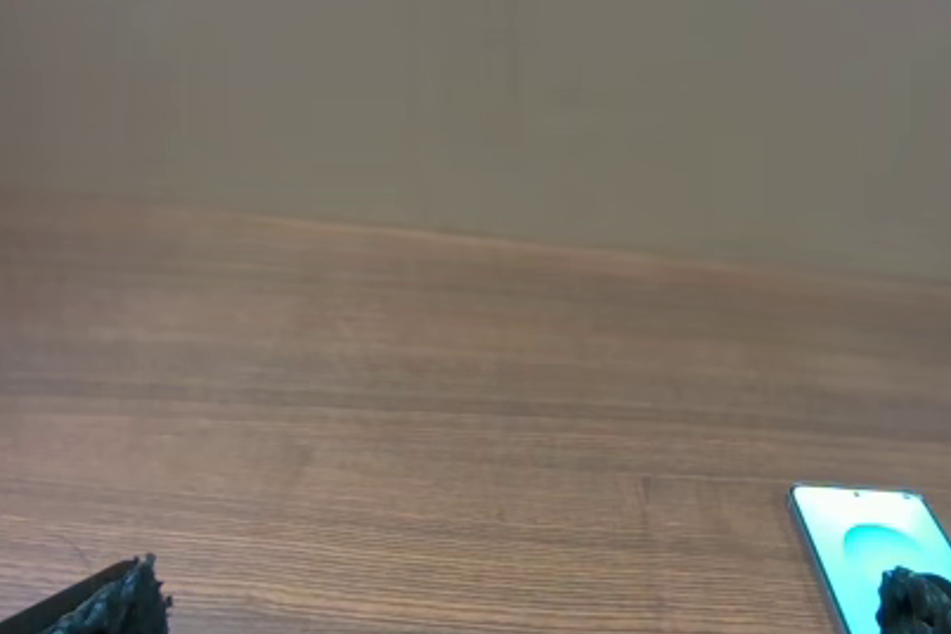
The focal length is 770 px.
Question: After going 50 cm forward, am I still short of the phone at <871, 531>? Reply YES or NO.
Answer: NO

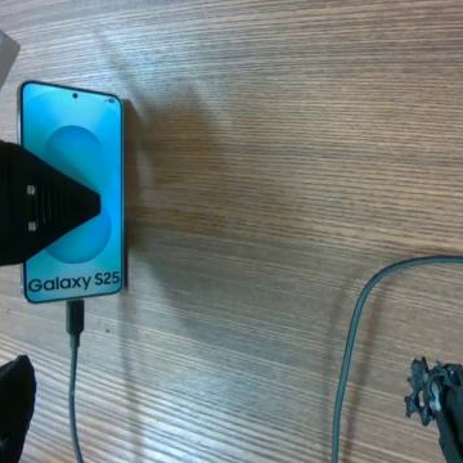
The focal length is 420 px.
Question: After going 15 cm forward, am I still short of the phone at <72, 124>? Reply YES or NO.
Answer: YES

